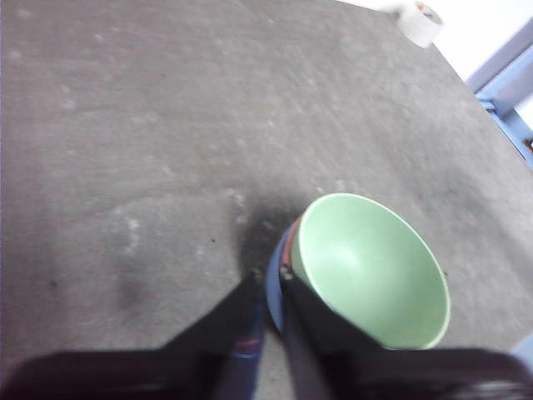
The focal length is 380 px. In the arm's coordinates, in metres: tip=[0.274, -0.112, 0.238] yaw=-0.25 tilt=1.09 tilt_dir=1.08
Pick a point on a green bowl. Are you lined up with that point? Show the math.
Green bowl: at (371, 272)
Where the gripper would land if lowered vertically: below the picture
Gap right in the picture ~ 0.197 m
Gap up in the picture ~ 0.133 m
Picture right, in the arm's axes = (cos(yaw), sin(yaw)) = (cos(-0.25), sin(-0.25)) = (0.969, -0.247)
Picture up, in the arm's axes = (-sin(yaw), cos(yaw)) = (0.247, 0.969)
Move = gap right * picture right + gap up * picture up = 0.197 * (0.969, -0.247) + 0.133 * (0.247, 0.969) = (0.224, 0.080) m
Target = tip + move = (0.274, -0.112) + (0.224, 0.080) = (0.498, -0.032) m
Distance to move = sqrt(0.224**2 + 0.080**2) = 0.238 m
Lined up (within 0.02 m)? 0.238 >= 0.02, so no
